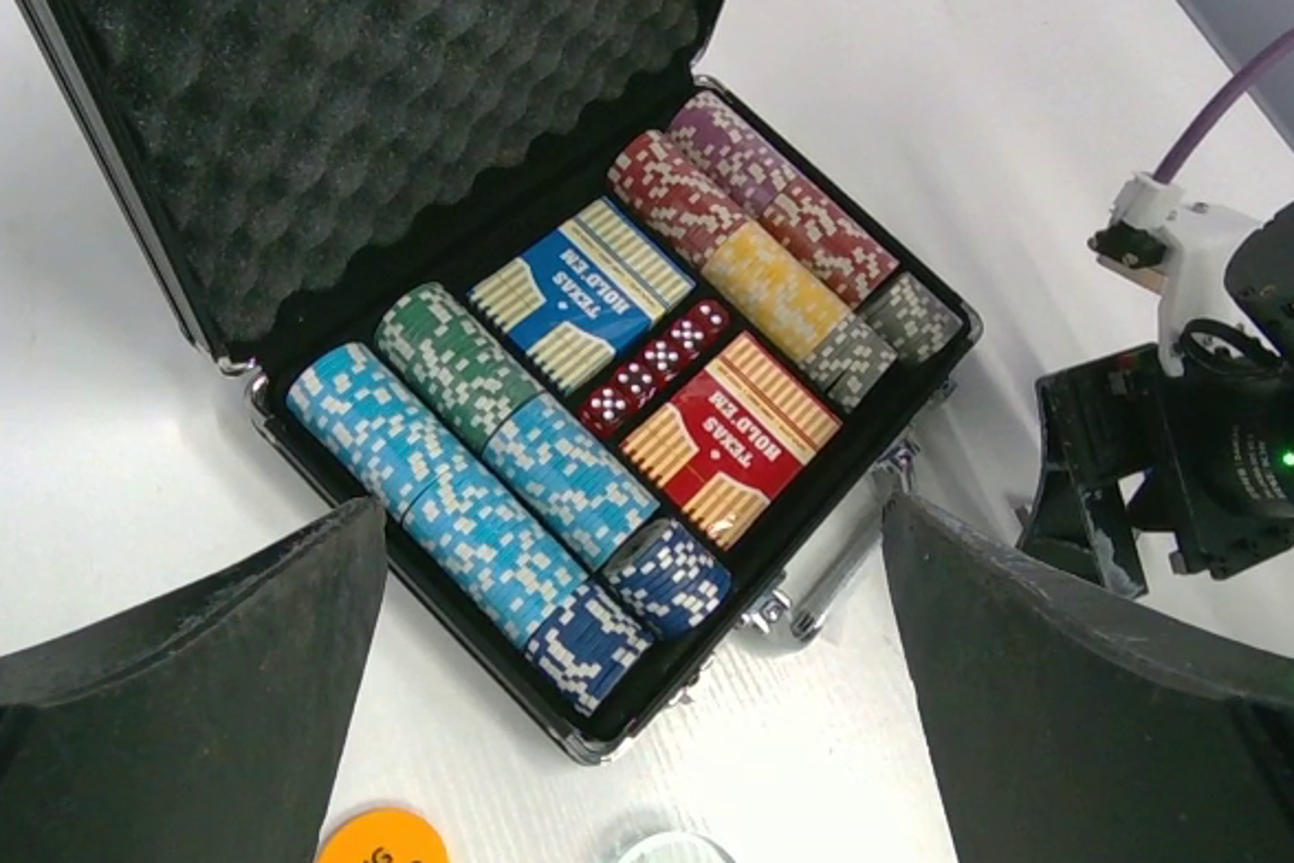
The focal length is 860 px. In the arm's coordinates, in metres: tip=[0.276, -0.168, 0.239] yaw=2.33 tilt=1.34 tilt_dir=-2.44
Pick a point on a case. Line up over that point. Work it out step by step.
Case: pixel (344, 93)
Going straight down, the gripper lands at: (517, 689)
Error right in the picture ≈ -0.078 m
Error up in the picture ≈ 0.171 m
Picture right, in the arm's axes = (cos(yaw), sin(yaw)) = (cos(2.33), sin(2.33)) = (-0.688, 0.725)
Picture up, in the arm's axes = (-sin(yaw), cos(yaw)) = (-0.725, -0.688)
Move = error right * picture right + error up * picture up = -0.078 * (-0.688, 0.725) + 0.171 * (-0.725, -0.688) = (-0.070, -0.174) m
Goal = tip + move = (0.276, -0.168) + (-0.070, -0.174) = (0.206, -0.342) m
Length of the move = sqrt((-0.070)^2 + (-0.174)^2) = 0.188 m
Lined up before moving (within 0.02 m)? 0.188 >= 0.02, so no
